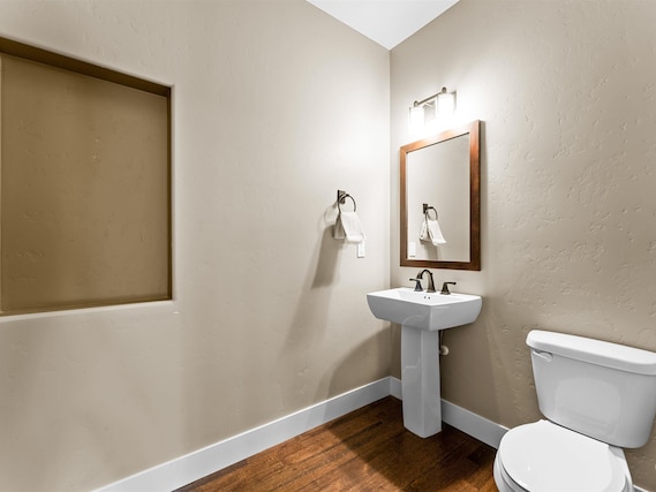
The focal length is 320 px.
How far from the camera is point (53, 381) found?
1280 millimetres

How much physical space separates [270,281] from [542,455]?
140cm

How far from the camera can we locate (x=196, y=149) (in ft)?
5.17

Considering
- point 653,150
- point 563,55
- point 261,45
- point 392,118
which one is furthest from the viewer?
point 392,118

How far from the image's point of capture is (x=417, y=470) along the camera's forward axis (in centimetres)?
157

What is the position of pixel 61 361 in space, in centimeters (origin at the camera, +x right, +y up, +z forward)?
(-104, -45, 130)

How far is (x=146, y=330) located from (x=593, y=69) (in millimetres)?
2291

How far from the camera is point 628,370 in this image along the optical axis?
1110 mm

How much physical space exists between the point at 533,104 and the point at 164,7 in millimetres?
1822

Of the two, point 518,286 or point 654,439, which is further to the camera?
point 518,286

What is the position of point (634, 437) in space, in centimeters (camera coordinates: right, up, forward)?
(113, -70, 112)

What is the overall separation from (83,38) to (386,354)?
2.42 meters

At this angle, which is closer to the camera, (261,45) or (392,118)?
(261,45)

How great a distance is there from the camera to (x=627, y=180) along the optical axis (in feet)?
4.13

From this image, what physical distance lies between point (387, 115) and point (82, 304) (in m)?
2.15

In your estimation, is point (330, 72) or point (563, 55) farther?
point (330, 72)

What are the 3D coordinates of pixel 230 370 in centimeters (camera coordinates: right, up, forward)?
(-50, -65, 168)

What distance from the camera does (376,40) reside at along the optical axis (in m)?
2.28

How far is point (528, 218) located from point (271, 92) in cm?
154

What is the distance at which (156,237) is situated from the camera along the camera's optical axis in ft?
5.10

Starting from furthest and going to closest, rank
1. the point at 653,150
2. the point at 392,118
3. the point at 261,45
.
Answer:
the point at 392,118 → the point at 261,45 → the point at 653,150

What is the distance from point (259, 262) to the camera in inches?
70.2

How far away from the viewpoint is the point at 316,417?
197 centimetres
